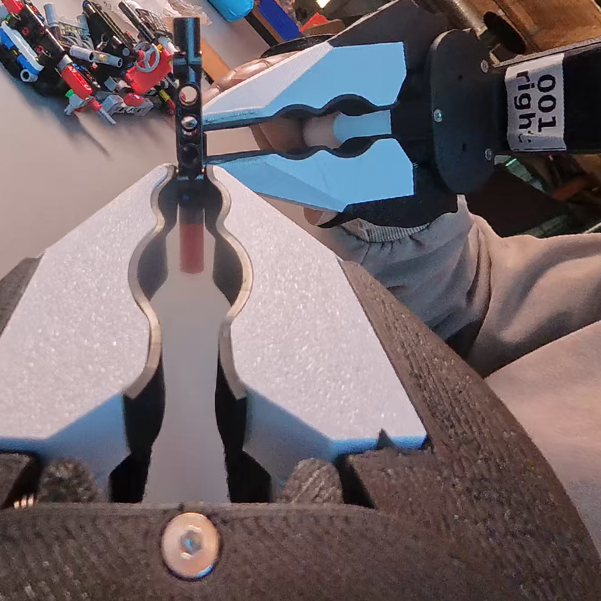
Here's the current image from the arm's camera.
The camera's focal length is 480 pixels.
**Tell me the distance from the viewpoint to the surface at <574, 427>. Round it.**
35 centimeters

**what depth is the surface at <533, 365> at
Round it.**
40 centimeters

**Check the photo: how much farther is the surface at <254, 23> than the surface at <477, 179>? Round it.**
232 centimeters

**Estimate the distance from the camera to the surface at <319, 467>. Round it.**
7 centimeters

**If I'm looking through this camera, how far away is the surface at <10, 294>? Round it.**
8 centimeters

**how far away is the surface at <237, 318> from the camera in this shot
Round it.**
8 centimeters

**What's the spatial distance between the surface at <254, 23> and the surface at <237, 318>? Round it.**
296 centimeters

